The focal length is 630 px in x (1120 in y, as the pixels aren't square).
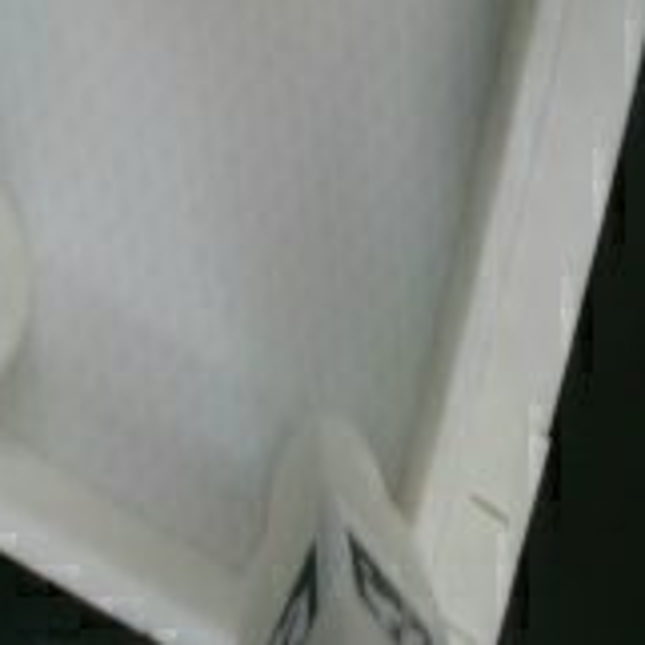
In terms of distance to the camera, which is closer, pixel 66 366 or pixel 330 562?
pixel 330 562

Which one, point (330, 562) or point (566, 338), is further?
point (566, 338)

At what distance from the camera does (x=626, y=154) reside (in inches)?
7.32

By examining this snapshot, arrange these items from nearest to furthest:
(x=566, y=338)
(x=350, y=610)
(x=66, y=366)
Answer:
(x=350, y=610), (x=566, y=338), (x=66, y=366)

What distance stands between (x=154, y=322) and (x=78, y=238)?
0.023m

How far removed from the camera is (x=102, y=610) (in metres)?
0.187

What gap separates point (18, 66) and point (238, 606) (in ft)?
0.325

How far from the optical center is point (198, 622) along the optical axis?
16.2cm

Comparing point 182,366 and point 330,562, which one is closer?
point 330,562

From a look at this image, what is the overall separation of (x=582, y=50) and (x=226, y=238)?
98 millimetres

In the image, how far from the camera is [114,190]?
7.02 inches

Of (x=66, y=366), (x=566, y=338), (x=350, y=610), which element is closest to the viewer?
(x=350, y=610)

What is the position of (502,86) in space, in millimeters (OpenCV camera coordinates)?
(49, -36, 171)

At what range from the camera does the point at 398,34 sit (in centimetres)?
17.9

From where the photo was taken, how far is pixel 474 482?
0.533 ft

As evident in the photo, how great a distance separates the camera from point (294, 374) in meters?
0.184

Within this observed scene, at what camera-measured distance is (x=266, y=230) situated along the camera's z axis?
0.593 ft

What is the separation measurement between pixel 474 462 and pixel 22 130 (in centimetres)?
12.9

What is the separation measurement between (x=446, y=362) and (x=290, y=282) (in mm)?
47

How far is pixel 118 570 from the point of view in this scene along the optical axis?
0.531ft

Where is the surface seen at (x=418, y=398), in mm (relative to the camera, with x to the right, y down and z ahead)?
(28, 13, 185)

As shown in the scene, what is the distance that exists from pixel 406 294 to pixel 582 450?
0.209 feet

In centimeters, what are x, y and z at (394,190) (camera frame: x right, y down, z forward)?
(2.1, -2.1, 18.2)
